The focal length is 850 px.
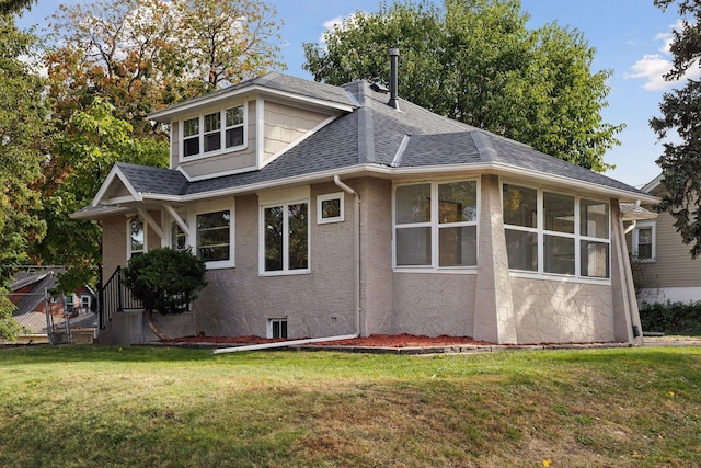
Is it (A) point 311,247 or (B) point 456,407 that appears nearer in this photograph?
(B) point 456,407

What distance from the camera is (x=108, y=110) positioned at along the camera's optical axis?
2636 centimetres

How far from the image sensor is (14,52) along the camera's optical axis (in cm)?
2344

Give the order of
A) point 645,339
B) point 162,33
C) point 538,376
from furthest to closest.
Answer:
point 162,33 → point 645,339 → point 538,376

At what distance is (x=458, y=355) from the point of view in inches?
523

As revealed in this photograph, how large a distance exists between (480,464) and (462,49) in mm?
28676

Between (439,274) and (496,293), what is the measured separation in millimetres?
1235

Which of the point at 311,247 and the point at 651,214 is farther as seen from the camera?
the point at 651,214

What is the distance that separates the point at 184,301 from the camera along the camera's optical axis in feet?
60.4

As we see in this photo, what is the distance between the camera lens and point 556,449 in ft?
28.3

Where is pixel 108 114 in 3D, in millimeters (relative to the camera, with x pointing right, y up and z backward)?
(-7404, 3660, -26125)

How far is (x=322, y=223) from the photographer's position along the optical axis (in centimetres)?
1691

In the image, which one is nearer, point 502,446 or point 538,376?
point 502,446

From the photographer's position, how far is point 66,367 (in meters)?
12.9

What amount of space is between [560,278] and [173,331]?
335 inches

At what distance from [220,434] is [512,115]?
26.6m

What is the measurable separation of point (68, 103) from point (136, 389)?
24.7m

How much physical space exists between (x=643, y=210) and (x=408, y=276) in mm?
7965

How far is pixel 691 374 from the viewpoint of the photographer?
482 inches

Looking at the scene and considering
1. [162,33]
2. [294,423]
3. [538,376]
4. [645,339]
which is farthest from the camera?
[162,33]

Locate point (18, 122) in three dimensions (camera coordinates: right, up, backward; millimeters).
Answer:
(-8113, 2726, -20797)

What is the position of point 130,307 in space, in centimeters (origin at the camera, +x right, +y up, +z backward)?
(-539, -180, -2092)

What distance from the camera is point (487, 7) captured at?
124 ft
